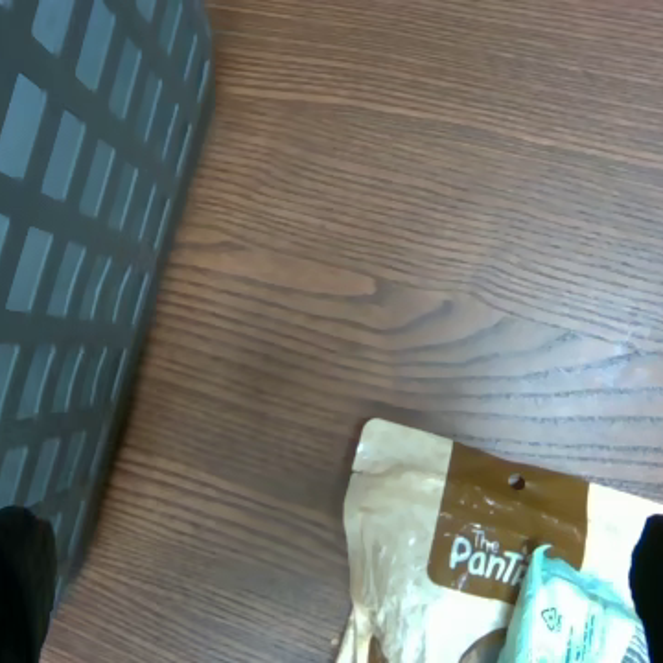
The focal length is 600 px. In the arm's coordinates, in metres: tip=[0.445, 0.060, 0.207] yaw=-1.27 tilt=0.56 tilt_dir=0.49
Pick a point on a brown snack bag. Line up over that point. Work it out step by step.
Brown snack bag: pixel (453, 509)
Spot straight below the gripper: (379, 441)
Gap right in the picture ≈ 0.034 m
Gap up in the picture ≈ -0.029 m
Picture right, in the arm's axes = (cos(yaw), sin(yaw)) = (cos(-1.27), sin(-1.27)) = (0.296, -0.955)
Picture up, in the arm's axes = (-sin(yaw), cos(yaw)) = (0.955, 0.296)
Move = gap right * picture right + gap up * picture up = 0.034 * (0.296, -0.955) + (-0.029) * (0.955, 0.296) = (-0.018, -0.041) m
New position = tip + move = (0.445, 0.060) + (-0.018, -0.041) = (0.427, 0.019) m
Distance to move = sqrt((-0.018)^2 + (-0.041)^2) = 0.045 m
Lined up before the move (within 0.02 m)? 0.045 >= 0.02, so no
